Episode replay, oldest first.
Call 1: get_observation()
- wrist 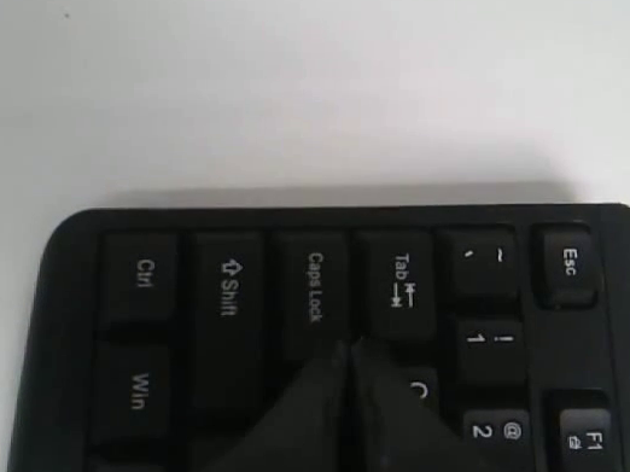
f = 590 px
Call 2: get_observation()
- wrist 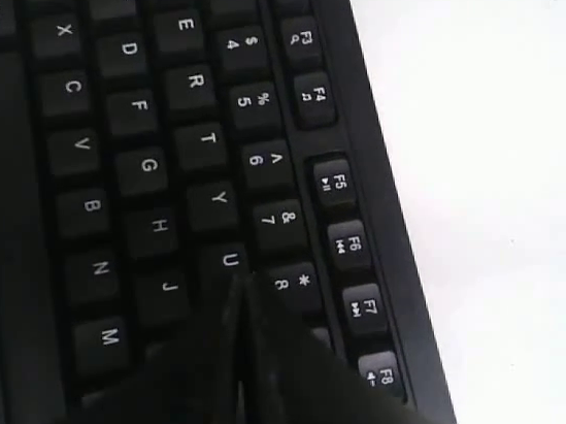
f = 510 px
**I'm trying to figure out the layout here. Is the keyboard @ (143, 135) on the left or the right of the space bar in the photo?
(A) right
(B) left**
A

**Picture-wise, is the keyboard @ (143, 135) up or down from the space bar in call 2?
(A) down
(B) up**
B

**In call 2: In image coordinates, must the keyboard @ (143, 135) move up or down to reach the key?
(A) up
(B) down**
B

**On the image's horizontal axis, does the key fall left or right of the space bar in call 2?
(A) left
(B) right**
B

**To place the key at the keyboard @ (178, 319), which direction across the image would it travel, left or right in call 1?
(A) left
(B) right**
A

